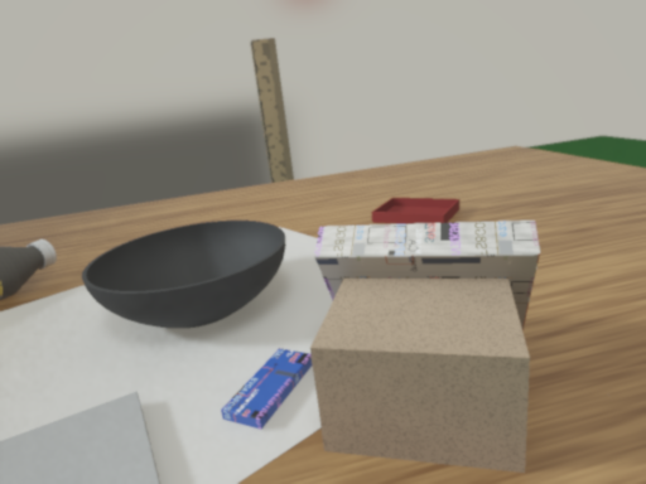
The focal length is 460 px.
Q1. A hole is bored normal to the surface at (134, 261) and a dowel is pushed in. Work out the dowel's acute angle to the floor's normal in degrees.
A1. 62°

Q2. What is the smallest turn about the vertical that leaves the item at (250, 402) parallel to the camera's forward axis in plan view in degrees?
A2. 28°

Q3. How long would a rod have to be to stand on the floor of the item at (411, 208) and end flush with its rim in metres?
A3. 0.01 meters

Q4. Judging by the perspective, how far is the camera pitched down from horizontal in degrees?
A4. 19°

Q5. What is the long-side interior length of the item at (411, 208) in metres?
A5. 0.08 meters

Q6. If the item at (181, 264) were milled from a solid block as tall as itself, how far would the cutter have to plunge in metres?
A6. 0.05 meters

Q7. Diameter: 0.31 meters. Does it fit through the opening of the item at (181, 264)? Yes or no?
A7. no

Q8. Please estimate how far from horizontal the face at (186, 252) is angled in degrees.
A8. 53°

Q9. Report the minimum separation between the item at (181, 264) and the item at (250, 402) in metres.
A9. 0.05 meters

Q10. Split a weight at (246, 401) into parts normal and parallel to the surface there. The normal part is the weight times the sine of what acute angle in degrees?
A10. 90°

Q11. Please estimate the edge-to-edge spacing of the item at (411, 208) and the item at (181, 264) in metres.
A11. 0.18 meters

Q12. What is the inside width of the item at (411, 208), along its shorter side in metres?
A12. 0.07 meters

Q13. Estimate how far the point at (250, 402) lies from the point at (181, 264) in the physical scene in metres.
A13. 0.22 meters

